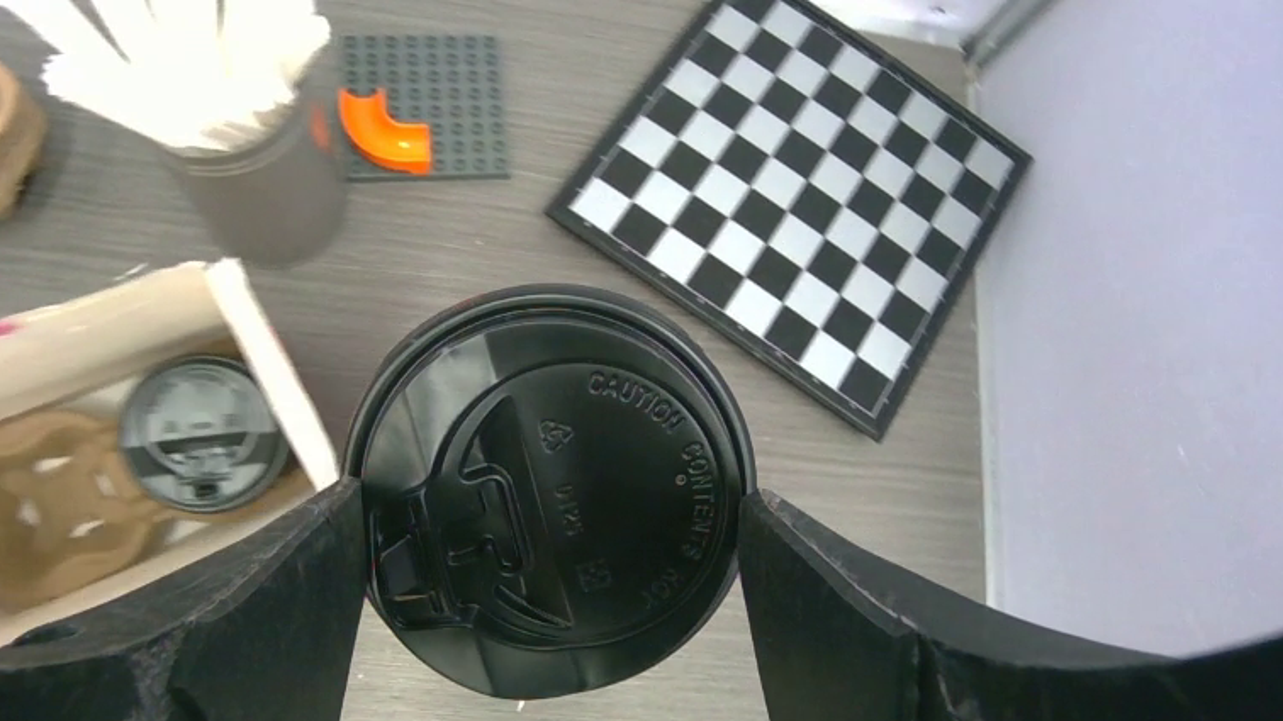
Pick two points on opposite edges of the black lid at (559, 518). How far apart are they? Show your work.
Physical size ≈ 8.3 cm
Edge pixels: (517, 289), (591, 687)
Size in the image = √((591 - 517)² + (687 - 289)²) = 405 px
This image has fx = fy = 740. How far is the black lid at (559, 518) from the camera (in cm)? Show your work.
Depth = focal length × physical size / size in the image = 740 × 8.3 / 405 = 15.2 cm
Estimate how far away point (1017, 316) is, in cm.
62.2
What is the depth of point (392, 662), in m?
0.504
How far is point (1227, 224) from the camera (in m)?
0.452
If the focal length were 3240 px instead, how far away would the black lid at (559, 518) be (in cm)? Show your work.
Depth = focal length × physical size / size in the image = 3240 × 8.3 / 405 = 66.4 cm
